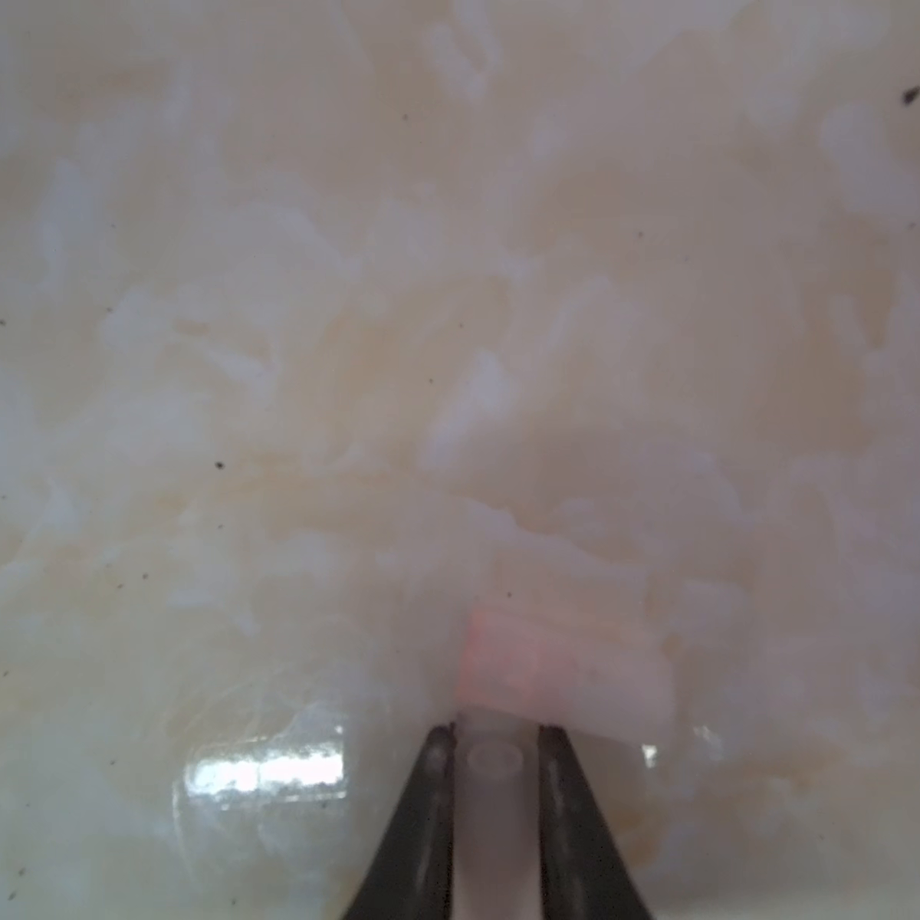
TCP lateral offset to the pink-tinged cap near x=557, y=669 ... 1.3 cm to the right
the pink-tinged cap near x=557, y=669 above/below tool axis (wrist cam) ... 1.1 cm up
